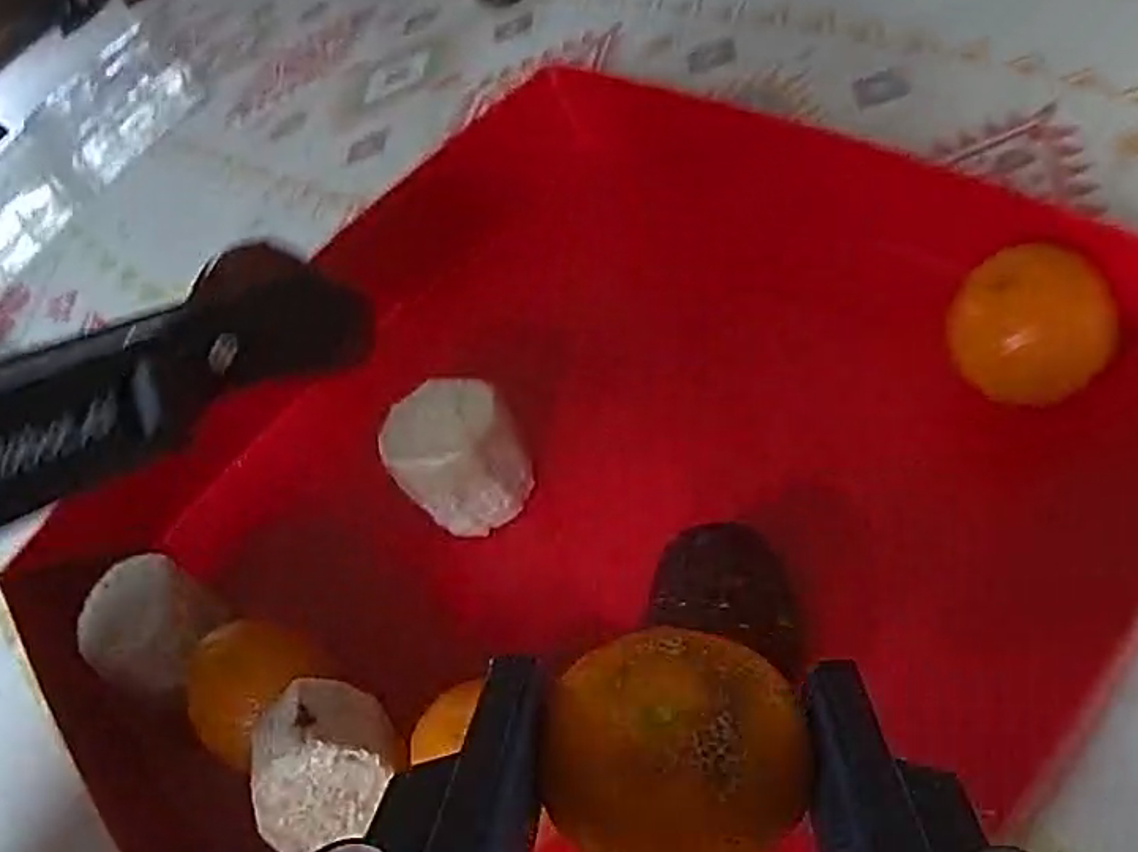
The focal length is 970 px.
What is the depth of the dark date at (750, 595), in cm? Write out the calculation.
True span ≈ 2.9 cm
Opposite edges: (658, 560), (803, 615)
Apparent span = sqrt((803 - 658)^2 + (615 - 560)^2) = 155 px
Depth = focal length * true span / apparent span = 970 * 2.9 / 155 = 18.1 cm
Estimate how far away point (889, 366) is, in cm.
22.6
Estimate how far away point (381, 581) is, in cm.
22.9
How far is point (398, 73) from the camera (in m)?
0.413
